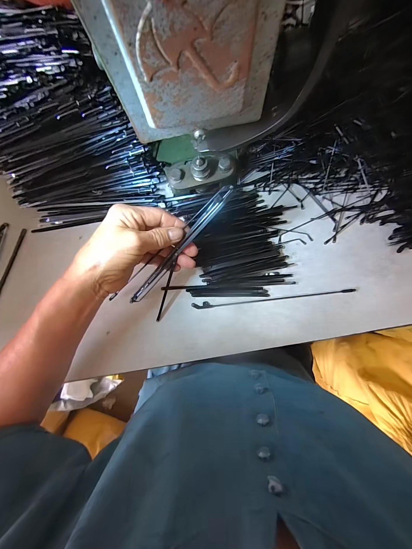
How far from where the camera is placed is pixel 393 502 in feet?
0.506

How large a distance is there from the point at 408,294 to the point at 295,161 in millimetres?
217

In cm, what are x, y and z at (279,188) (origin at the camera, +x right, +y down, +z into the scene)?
(9.8, -11.5, 30.9)

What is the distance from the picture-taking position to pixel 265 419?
19.6 centimetres

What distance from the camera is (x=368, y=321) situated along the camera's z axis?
0.948 ft

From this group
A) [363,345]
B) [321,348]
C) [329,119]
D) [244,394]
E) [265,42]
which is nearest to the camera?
[265,42]

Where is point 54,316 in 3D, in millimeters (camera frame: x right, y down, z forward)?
(-133, 37, 204)

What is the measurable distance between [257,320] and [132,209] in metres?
0.197

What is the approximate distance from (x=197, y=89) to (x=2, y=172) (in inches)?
11.77

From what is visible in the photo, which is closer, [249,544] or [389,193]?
[249,544]

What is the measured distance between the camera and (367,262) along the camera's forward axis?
29.8 cm

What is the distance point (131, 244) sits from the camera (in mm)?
205

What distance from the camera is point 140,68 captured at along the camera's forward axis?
0.115m

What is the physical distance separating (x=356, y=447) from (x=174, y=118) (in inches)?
10.91

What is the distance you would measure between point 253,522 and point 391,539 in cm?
8.3

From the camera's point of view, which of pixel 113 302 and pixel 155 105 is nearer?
pixel 155 105

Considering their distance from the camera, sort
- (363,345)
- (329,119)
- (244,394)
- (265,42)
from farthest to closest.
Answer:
(363,345)
(329,119)
(244,394)
(265,42)

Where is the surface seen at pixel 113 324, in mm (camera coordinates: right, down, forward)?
(-120, 65, 303)

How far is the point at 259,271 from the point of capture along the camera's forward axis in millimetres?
300

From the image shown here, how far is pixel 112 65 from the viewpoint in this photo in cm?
11.5

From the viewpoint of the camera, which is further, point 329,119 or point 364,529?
point 329,119

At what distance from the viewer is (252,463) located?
166 millimetres

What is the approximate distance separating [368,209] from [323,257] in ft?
0.275
